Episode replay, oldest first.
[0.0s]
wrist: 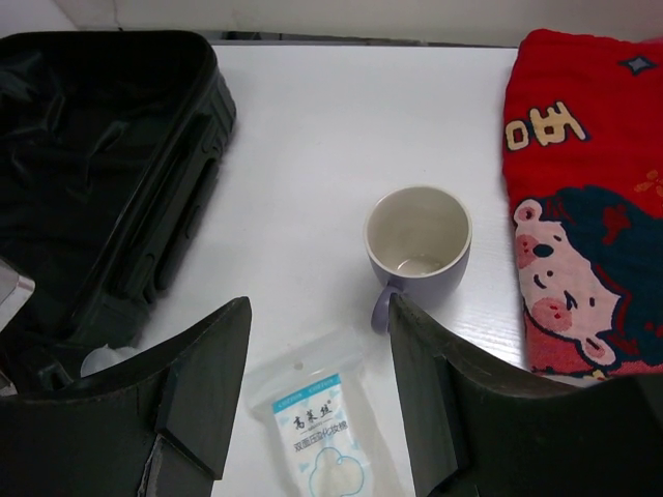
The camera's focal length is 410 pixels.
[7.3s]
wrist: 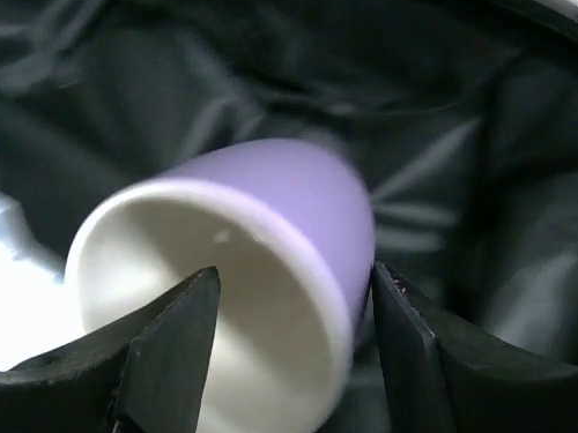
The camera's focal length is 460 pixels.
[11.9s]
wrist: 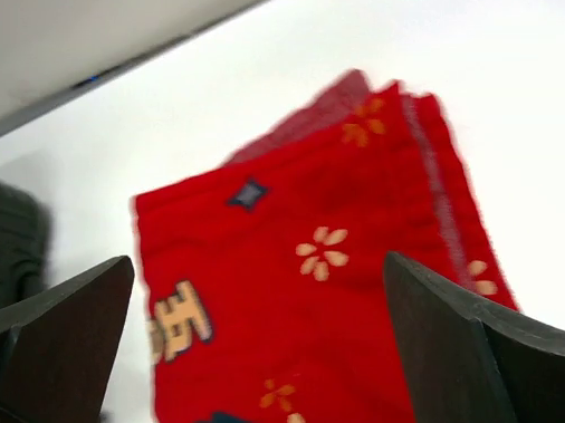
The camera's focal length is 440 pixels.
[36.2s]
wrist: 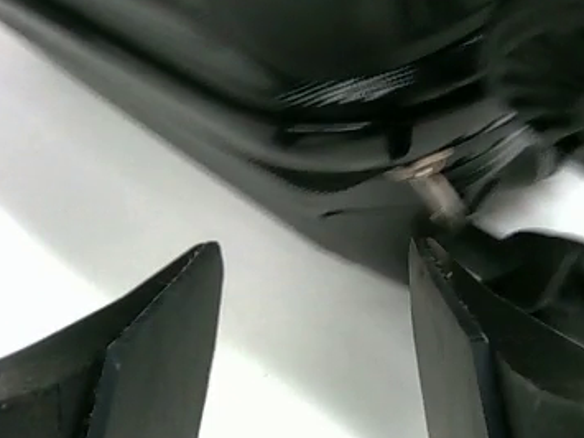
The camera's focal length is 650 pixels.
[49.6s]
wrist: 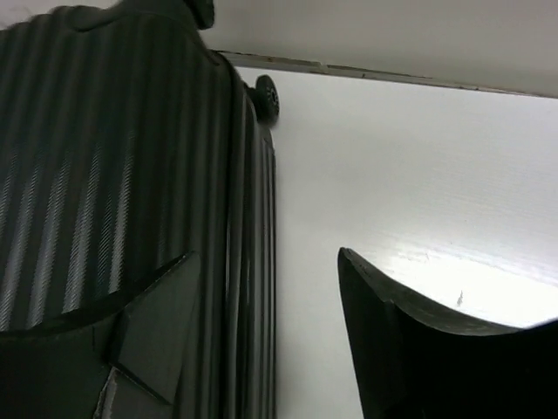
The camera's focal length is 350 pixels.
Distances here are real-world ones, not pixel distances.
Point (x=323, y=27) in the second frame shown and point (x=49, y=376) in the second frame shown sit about 22.9 cm from each other.
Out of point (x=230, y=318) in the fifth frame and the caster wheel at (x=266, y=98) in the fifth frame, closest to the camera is point (x=230, y=318) in the fifth frame.
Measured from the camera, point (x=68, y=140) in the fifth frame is 18.3 cm away.
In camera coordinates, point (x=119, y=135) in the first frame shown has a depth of 56.0 cm.
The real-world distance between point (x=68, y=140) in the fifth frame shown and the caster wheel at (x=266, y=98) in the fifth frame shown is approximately 22.6 cm.
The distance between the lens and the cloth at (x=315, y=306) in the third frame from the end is 30.8 cm.
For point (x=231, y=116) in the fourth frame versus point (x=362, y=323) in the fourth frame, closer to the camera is point (x=231, y=116) in the fourth frame.
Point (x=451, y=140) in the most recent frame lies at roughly 36.1 cm from the camera.
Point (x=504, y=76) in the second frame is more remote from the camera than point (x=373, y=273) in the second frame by 6.0 cm.
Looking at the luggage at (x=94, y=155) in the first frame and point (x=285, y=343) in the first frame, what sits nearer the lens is point (x=285, y=343) in the first frame.
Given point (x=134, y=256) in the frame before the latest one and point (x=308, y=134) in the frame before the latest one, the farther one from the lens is point (x=134, y=256) in the frame before the latest one.
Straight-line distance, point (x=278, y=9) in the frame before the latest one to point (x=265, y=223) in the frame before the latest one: 19.4 cm.
